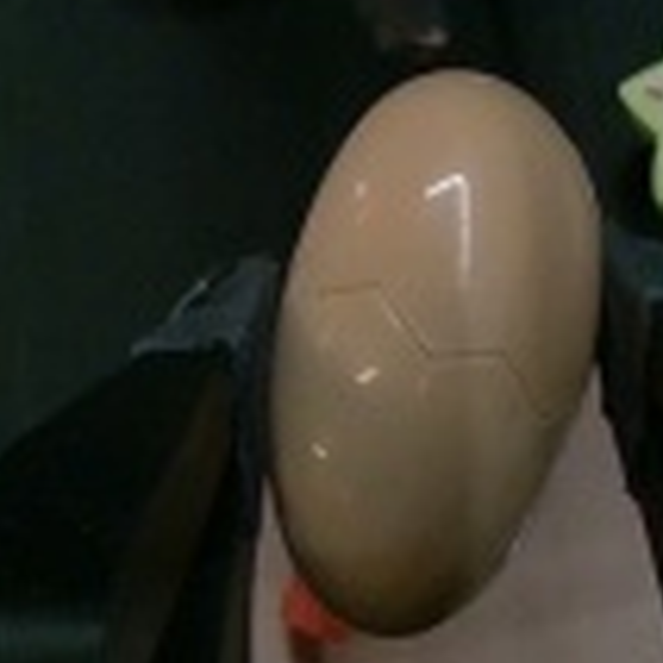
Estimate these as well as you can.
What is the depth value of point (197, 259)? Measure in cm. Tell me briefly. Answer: 34.4 cm or so.
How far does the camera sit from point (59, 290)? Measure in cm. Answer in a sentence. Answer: It's 36.0 cm away.
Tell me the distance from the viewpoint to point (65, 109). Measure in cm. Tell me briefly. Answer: Maybe 37.8 cm.
